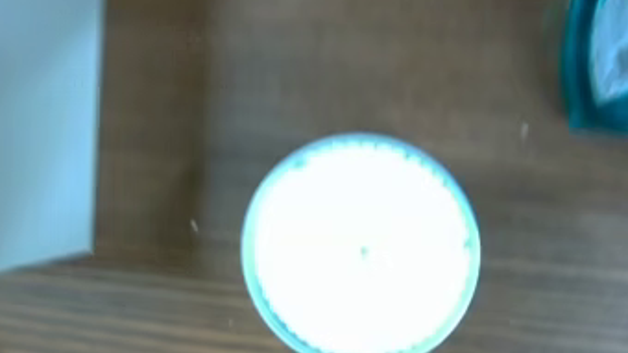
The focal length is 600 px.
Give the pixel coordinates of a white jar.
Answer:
(364, 252)

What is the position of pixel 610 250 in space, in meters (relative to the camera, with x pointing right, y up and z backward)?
(0.129, -0.033, -0.269)

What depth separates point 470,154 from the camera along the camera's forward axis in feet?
0.914

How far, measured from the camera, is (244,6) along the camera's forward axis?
0.969 ft

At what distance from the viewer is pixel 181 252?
11.75 inches

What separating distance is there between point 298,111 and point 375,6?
60mm

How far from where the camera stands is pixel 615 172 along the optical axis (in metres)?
0.270

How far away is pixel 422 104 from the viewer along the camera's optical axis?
28.2cm

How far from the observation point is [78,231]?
0.293 meters

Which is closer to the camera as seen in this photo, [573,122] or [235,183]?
[573,122]

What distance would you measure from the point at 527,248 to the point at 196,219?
6.16 inches

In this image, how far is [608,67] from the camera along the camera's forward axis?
21.7 cm

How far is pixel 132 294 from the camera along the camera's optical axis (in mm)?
303

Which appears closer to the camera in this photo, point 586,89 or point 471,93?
point 586,89

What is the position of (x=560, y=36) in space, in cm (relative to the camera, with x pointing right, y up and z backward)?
(10.7, 6.0, -27.4)

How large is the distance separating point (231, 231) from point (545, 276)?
0.481 feet

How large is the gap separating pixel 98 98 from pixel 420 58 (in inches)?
6.36
